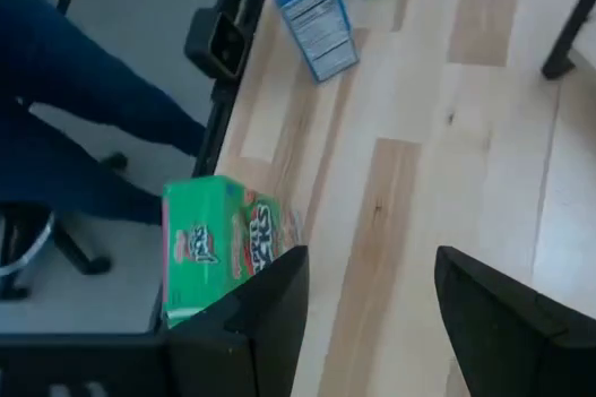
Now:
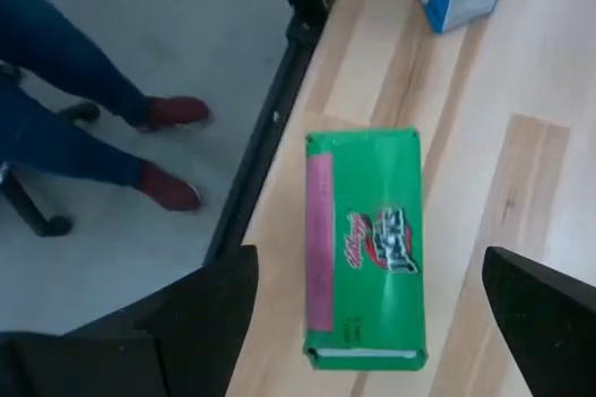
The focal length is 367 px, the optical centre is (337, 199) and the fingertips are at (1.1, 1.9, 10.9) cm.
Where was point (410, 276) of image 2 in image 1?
[211, 264]
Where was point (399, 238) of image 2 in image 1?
[204, 242]
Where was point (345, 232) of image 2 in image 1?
[174, 243]
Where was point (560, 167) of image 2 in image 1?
[414, 176]
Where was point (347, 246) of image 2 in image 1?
[175, 251]
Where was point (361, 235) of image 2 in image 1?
[182, 244]
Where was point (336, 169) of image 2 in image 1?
[174, 206]
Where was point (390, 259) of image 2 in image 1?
[197, 256]
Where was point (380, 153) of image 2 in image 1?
[199, 194]
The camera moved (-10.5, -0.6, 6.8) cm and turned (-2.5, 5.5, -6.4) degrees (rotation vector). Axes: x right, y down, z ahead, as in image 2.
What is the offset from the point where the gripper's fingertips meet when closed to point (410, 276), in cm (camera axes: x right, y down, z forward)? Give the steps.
In image 1: (211, 264)
Lens distortion: small
Without the rotation = (211, 264) rotated by (2.5, -5.5, 6.4) degrees = (165, 233)
Disparity in x = 165 - 410 = -245 px
Pixels from centre = 165 - 337 = -172 px
Depth = (focal length × move right - pixels from centre × move ahead) / disparity = (367 × (-10.5) - (-172) × 6.8) / (-245) = (-3853.5 - (-1169.6)) / (-245) = -2683.9 / (-245) = 11.0 cm
Right of the camera = (x - centre x) × depth / focal length = (410 - 337) × 11.0 / 367 = 2.2 cm
Down from the camera = (y - centre y) × depth / focal length = (276 - 199) × 11.0 / 367 = 2.3 cm
Offset = (right, down, depth) - fingertips = (2.2, 2.3, 11.0) - (1.1, 1.9, 10.9) = (1.1, 0.4, 0.1) cm
If I closed now, would that point be between the fingertips? yes
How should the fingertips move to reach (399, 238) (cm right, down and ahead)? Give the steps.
In image 1: (204, 242)
Lens distortion: small
Without the rotation = (204, 242) rotated by (2.5, -5.5, 6.4) degrees = (160, 210)
Disparity in x = 160 - 399 = -239 px
Pixels from centre = 160 - 337 = -177 px
Depth = (focal length × move right - pixels from centre × move ahead) / disparity = (367 × (-10.5) - (-177) × 6.8) / (-239) = (-3853.5 - (-1203.6)) / (-239) = -2649.9 / (-239) = 11.1 cm
Right of the camera = (x - centre x) × depth / focal length = (399 - 337) × 11.1 / 367 = 1.9 cm
Down from the camera = (y - centre y) × depth / focal length = (238 - 199) × 11.1 / 367 = 1.2 cm
Offset = (right, down, depth) - fingertips = (1.9, 1.2, 11.1) - (1.1, 1.9, 10.9) = (0.8, -0.7, 0.2) cm
If I closed now, would that point be between the fingertips? yes
